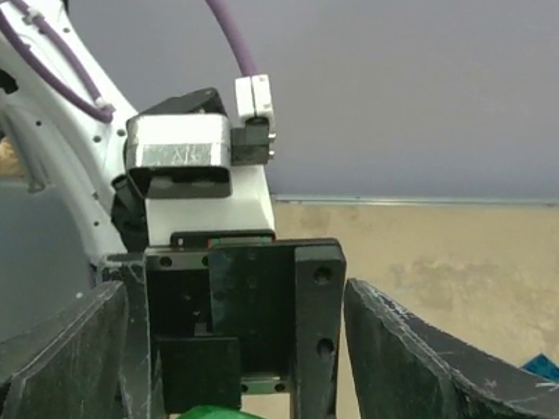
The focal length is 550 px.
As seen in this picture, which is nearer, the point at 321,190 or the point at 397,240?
the point at 397,240

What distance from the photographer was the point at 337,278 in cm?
23.8

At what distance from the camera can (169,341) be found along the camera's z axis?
258mm

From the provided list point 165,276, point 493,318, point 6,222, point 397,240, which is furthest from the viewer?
point 6,222

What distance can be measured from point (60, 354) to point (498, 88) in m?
0.740

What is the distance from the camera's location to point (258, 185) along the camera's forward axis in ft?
0.823

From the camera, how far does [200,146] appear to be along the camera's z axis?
21.4 centimetres

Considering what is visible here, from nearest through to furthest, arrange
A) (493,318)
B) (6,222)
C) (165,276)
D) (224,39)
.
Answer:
(165,276) < (493,318) < (224,39) < (6,222)

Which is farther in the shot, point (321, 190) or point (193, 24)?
point (321, 190)

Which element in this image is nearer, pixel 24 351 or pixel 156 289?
pixel 24 351

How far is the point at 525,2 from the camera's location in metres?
0.658

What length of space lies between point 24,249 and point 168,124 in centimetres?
63.9

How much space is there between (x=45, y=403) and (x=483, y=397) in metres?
0.068

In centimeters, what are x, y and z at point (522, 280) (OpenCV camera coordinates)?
(30.0, 8.9, 69.5)

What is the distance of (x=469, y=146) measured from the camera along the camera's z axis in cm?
79.8

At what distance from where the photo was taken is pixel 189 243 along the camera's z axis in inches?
10.08

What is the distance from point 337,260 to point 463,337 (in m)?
0.458

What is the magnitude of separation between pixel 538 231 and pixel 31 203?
74.5 centimetres

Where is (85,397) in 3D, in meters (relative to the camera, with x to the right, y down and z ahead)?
(-0.040, 0.039, 0.108)

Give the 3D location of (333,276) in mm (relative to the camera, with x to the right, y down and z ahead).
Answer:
(23, 29, 238)

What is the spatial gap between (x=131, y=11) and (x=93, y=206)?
0.305 m

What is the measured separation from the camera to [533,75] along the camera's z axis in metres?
0.720

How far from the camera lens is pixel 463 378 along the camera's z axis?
0.263 ft
